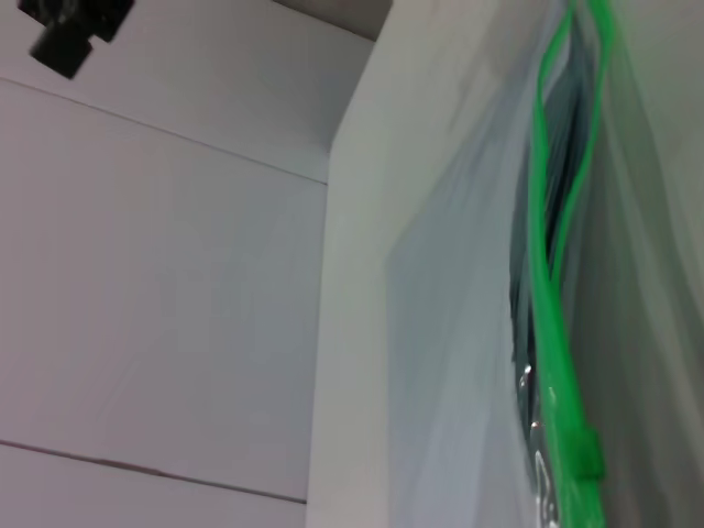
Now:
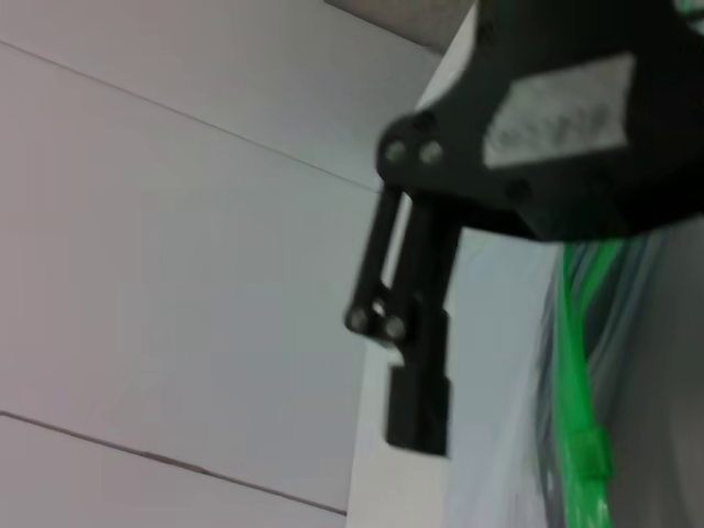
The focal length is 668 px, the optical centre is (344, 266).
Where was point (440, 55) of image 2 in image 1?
[376, 45]
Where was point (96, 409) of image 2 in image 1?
[45, 420]
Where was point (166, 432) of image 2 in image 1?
[119, 437]
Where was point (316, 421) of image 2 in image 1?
[271, 415]
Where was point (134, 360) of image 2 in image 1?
[82, 367]
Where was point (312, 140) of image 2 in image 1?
[253, 135]
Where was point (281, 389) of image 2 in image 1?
[234, 386]
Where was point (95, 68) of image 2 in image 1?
[23, 75]
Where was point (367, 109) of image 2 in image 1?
[307, 102]
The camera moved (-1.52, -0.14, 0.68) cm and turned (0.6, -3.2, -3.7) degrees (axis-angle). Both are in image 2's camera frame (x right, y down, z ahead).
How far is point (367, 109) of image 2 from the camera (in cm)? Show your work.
In image 1: (307, 102)
Lens distortion: small
With the camera's turn undone = (307, 102) rotated by (-0.6, 3.2, 3.7) degrees = (355, 109)
Disparity in x = 355 − 367 = -12 px
Pixels from centre = 355 − 344 = 11 px
Depth = (focal length × move right − pixels from centre × move ahead) / disparity = (668 × (-1.52) − 11 × 0.68) / (-12) = (-1015.36 − 7.48) / (-12) = -1022.84 / (-12) = 85.2 cm
